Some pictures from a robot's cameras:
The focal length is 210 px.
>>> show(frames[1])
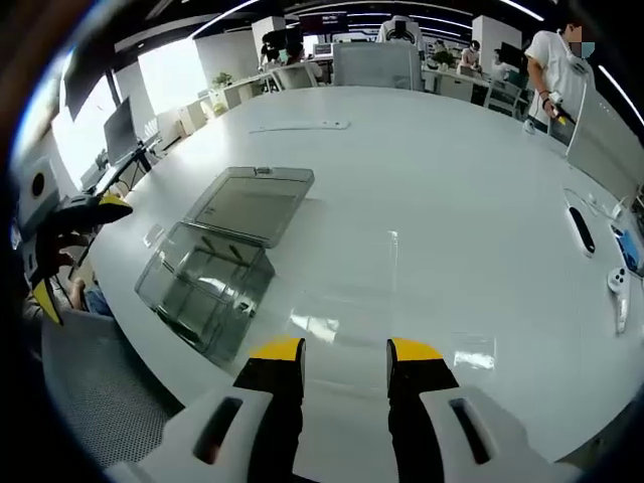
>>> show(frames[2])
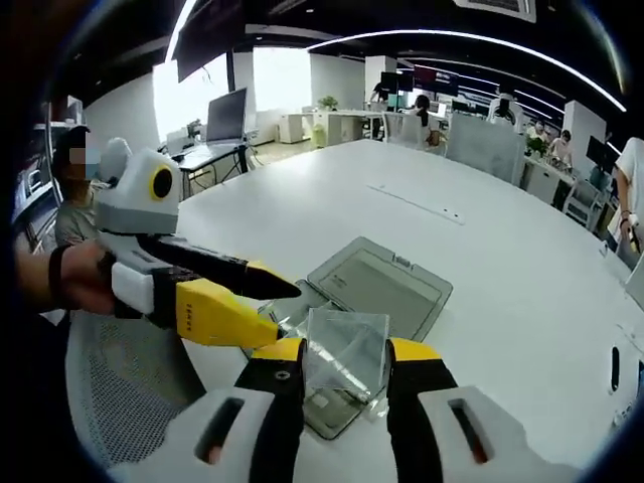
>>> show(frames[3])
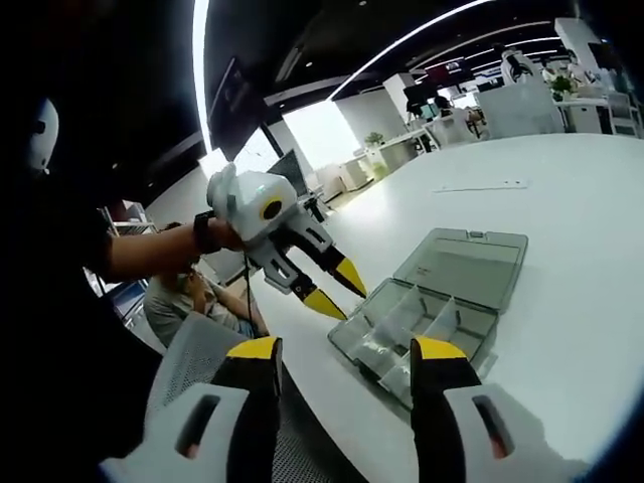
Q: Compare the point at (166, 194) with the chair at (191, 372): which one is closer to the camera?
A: chair at (191, 372)
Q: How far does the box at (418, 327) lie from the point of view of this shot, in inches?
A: 9.3
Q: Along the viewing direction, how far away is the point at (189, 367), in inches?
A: 7.4
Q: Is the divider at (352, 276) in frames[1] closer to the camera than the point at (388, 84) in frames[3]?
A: Yes.
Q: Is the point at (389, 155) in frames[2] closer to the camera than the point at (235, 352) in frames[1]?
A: No.
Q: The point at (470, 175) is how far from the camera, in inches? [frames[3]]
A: 21.4
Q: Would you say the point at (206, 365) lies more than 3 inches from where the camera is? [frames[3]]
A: Yes.
